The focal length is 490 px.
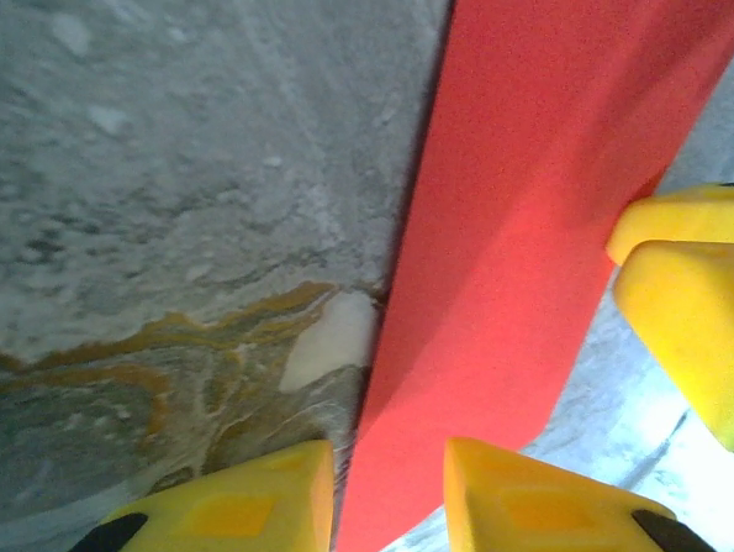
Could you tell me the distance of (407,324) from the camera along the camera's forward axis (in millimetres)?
89

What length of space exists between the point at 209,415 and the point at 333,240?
0.031 meters

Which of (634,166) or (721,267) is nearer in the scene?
(721,267)

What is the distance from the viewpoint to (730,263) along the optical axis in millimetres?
87

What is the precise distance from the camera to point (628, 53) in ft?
0.304

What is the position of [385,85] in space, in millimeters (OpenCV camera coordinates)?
(2, -24, 60)

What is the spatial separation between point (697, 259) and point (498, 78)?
55 mm

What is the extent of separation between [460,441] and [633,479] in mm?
578

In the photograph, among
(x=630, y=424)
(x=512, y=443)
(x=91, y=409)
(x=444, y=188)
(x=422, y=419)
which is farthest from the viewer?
(x=630, y=424)

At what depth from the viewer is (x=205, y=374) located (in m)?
0.065

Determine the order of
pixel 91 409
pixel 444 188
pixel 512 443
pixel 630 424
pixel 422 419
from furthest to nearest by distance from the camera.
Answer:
pixel 630 424, pixel 512 443, pixel 422 419, pixel 444 188, pixel 91 409

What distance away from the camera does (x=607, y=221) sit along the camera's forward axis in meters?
0.126

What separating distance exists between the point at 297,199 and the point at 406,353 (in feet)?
0.146

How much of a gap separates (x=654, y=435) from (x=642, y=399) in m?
0.204

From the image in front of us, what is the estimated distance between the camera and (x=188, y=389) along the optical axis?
2.52 inches

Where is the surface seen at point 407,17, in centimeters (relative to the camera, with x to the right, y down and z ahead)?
(0.5, -3.1, 5.8)

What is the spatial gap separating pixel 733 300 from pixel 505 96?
0.055m

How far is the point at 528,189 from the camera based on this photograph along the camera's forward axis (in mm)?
93

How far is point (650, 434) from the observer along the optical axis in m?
0.438

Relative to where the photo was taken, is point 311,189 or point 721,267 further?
point 721,267

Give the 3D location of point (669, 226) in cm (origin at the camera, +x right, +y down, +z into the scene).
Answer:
(8.0, -1.3, 12.5)

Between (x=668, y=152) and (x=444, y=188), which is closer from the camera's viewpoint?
(x=444, y=188)

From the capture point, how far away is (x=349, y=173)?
6.4 centimetres
